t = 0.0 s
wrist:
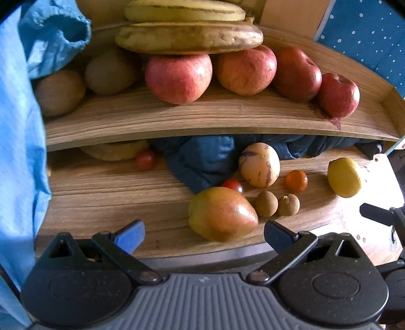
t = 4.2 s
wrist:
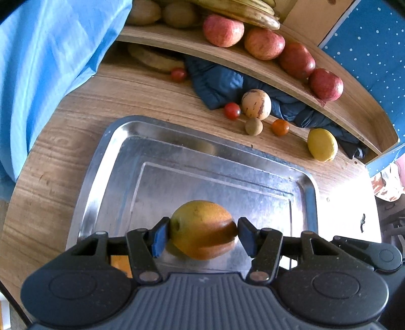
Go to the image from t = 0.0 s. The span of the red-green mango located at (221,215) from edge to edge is 61 mm.
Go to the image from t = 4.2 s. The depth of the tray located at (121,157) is 197 mm.
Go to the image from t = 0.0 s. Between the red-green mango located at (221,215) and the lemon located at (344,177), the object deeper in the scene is the lemon.
